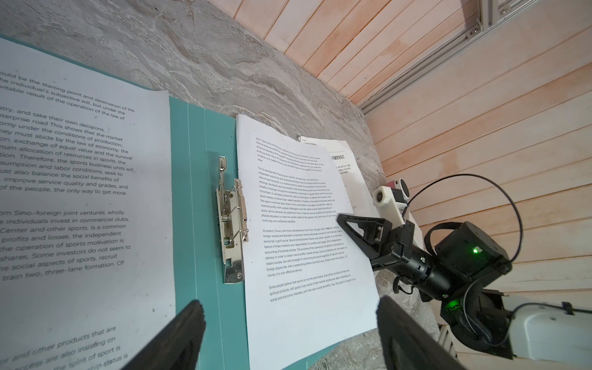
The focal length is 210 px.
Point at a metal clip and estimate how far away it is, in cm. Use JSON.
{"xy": [231, 199], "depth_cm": 23.8}
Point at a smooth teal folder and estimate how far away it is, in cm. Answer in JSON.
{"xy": [202, 130], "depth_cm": 25.8}
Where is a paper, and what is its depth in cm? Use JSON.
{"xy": [311, 296], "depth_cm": 28.6}
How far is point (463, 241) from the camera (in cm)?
29.4
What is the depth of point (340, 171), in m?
0.479
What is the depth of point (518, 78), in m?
0.546
